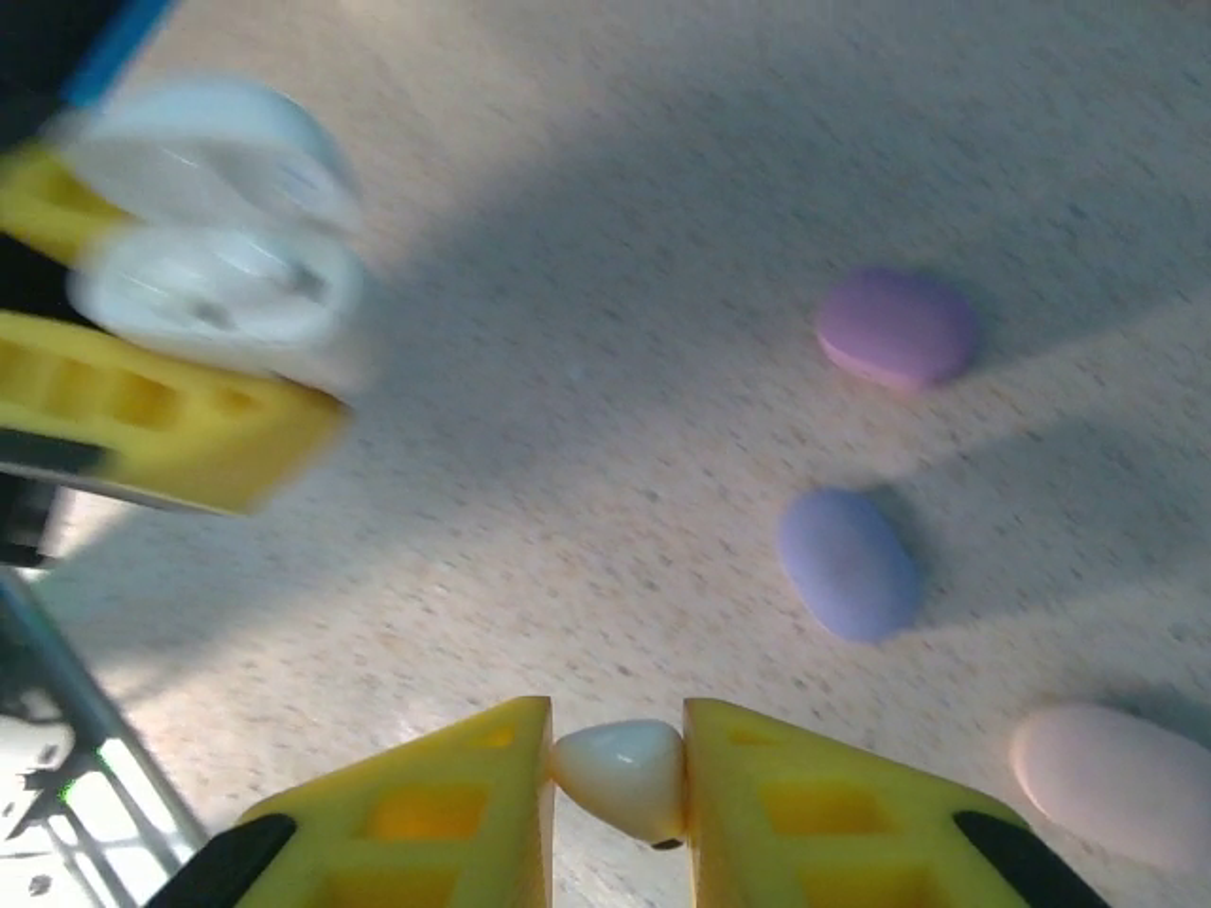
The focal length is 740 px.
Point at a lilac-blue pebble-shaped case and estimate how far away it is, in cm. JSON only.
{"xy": [848, 562], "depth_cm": 26.4}
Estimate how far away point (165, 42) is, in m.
0.531
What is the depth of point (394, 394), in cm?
38.2
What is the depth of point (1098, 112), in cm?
30.3
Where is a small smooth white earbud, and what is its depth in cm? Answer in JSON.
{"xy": [623, 776], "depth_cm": 8.5}
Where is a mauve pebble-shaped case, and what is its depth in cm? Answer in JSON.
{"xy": [894, 326], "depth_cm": 28.2}
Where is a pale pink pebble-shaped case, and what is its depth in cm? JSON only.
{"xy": [1107, 759], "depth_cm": 22.6}
